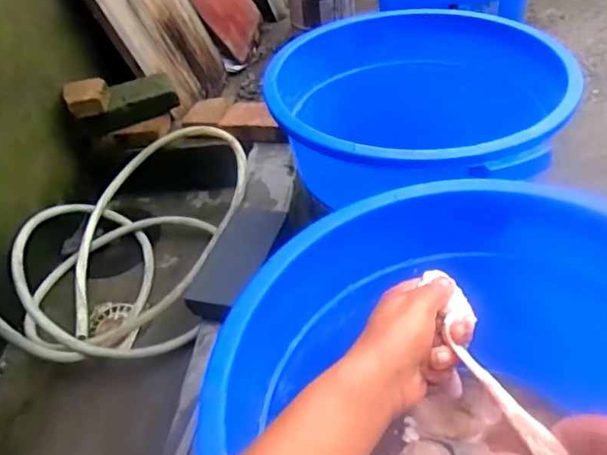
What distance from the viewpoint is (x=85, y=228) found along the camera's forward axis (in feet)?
4.63

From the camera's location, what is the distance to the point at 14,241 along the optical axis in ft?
4.11

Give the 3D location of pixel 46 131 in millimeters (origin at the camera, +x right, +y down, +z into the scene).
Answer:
(-612, -235, 1352)

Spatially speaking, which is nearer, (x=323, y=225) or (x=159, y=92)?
(x=323, y=225)

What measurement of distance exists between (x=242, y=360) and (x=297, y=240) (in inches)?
5.47

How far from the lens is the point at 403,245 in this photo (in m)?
0.68

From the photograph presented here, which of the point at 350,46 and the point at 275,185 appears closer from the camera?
the point at 350,46

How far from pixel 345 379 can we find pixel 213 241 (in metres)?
0.77

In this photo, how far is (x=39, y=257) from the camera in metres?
1.32

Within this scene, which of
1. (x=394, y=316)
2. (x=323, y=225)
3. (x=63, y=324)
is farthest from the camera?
(x=63, y=324)

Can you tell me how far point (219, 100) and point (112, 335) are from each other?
66.5 centimetres

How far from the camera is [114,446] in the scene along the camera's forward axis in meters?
1.03

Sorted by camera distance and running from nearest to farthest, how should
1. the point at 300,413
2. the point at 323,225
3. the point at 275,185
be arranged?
the point at 300,413 → the point at 323,225 → the point at 275,185

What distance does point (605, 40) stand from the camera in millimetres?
1860

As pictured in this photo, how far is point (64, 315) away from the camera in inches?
54.13

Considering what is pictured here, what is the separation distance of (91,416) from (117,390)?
60mm

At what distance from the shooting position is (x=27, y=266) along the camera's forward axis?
127.5cm

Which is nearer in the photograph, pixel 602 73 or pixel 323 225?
pixel 323 225

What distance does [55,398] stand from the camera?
115.4 cm

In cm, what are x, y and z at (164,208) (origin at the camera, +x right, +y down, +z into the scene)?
(-37.0, -5.5, 150.3)

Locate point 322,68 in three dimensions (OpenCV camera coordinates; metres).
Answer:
(0.038, -0.312, 1.044)

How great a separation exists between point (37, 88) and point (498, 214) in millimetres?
1133

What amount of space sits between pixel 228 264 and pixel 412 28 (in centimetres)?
58.8
